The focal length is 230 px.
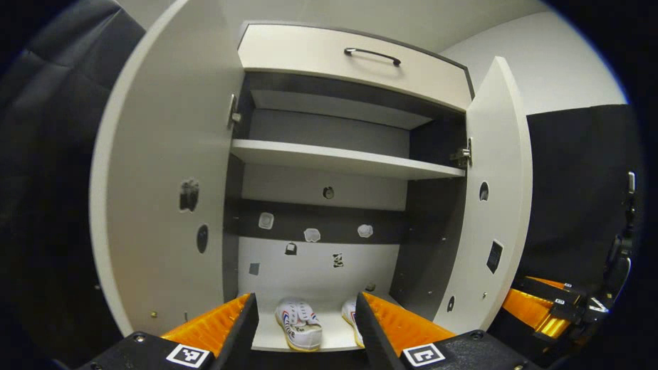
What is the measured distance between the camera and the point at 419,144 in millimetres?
629

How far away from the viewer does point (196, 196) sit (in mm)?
231

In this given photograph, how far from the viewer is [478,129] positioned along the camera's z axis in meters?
0.397

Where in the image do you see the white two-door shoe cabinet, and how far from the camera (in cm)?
(350, 65), 37.8 cm

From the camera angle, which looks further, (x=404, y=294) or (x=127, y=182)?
(x=404, y=294)

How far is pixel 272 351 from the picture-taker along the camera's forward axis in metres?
0.332

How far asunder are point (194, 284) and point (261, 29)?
1.721 ft

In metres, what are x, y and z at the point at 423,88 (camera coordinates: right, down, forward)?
(0.201, -0.229, 0.409)

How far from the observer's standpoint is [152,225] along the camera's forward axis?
0.439ft

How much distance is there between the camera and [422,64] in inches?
16.44

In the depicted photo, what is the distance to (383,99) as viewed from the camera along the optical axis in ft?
1.480

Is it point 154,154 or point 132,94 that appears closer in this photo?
point 132,94

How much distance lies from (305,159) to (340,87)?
0.179 m

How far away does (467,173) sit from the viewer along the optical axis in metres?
0.431

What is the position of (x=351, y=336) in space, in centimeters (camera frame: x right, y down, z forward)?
(6.0, 38.2, 40.3)

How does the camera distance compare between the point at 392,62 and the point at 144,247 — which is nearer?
the point at 144,247

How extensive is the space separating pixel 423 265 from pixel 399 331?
0.509 m

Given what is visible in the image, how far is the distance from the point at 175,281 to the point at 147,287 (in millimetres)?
55
